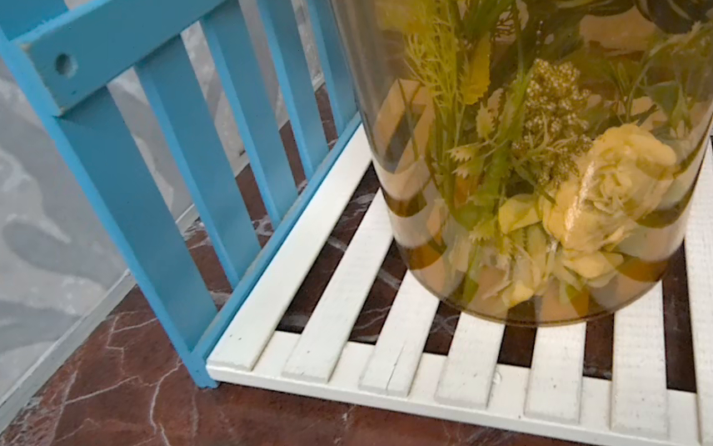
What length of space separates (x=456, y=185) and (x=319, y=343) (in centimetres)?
8.7

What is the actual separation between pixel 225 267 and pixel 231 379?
45mm

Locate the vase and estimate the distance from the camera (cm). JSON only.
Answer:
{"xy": [540, 93], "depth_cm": 16.2}

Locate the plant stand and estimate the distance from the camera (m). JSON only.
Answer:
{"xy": [652, 378], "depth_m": 0.194}

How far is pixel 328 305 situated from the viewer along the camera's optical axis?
257 mm

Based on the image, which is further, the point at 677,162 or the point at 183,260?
the point at 183,260

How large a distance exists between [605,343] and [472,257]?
0.062 meters

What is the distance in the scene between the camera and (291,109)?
11.66 inches

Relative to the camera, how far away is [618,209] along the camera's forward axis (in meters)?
0.195

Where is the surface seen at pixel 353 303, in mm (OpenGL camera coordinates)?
(2, -32, -255)

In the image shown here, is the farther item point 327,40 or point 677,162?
point 327,40

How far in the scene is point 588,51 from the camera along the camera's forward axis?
5.89 inches

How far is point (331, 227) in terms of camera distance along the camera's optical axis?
0.293 meters

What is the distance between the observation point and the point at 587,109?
0.539 feet

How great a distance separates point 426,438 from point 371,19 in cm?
14.5

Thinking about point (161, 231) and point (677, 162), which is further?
point (161, 231)

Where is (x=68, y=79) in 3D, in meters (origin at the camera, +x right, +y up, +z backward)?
(-0.078, 0.039, -0.182)

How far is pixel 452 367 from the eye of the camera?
0.724 feet

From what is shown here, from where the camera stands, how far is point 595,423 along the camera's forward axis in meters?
0.193
